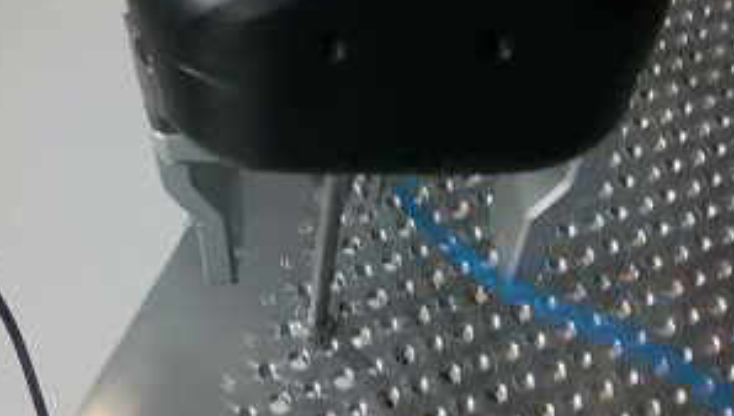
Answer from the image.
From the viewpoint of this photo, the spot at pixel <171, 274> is 325 millimetres away.
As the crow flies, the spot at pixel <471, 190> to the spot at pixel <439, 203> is 18 millimetres.
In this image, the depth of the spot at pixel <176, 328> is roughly 312 millimetres.
